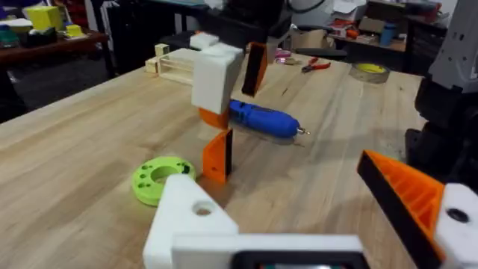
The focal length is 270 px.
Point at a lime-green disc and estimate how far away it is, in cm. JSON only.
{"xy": [151, 174], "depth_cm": 39.0}
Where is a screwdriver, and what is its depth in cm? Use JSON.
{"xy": [271, 122], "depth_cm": 49.6}
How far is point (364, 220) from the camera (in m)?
0.360
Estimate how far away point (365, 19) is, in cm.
210.8
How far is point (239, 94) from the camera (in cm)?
66.8
